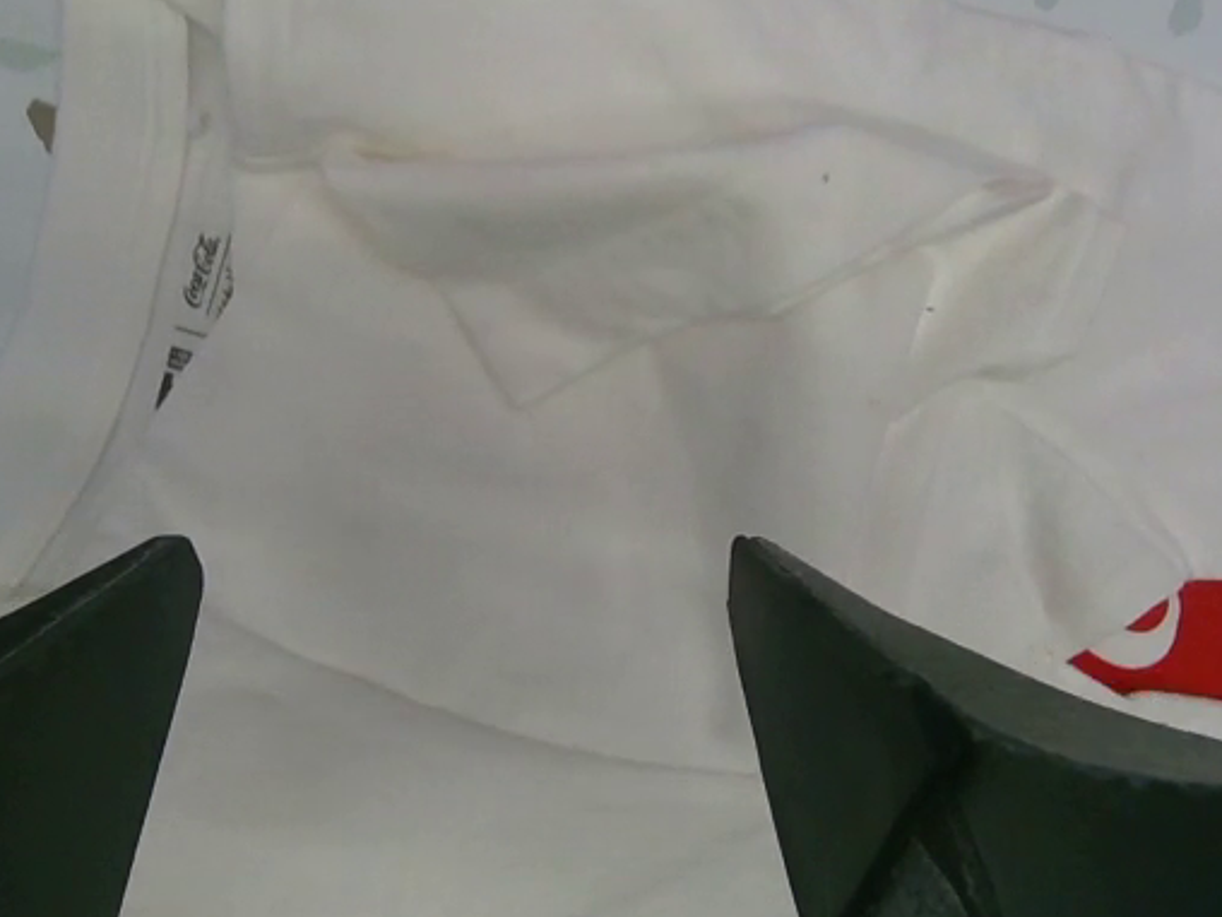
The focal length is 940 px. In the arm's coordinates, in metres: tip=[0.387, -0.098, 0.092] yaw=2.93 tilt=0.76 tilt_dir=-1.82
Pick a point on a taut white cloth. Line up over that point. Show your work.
Taut white cloth: at (665, 237)
Spot straight below the gripper: (460, 478)
Error right in the picture: about 0.048 m
Error up in the picture: about 0.057 m
Picture right, in the arm's axes = (cos(yaw), sin(yaw)) = (cos(2.93), sin(2.93)) = (-0.978, 0.210)
Picture up, in the arm's axes = (-sin(yaw), cos(yaw)) = (-0.210, -0.978)
Move = error right * picture right + error up * picture up = 0.048 * (-0.978, 0.210) + 0.057 * (-0.210, -0.978) = (-0.059, -0.046) m
Goal = tip + move = (0.387, -0.098) + (-0.059, -0.046) = (0.328, -0.144) m
Length of the move = sqrt((-0.059)^2 + (-0.046)^2) = 0.075 m
Lined up already (within 0.02 m)? 0.075 >= 0.02, so no
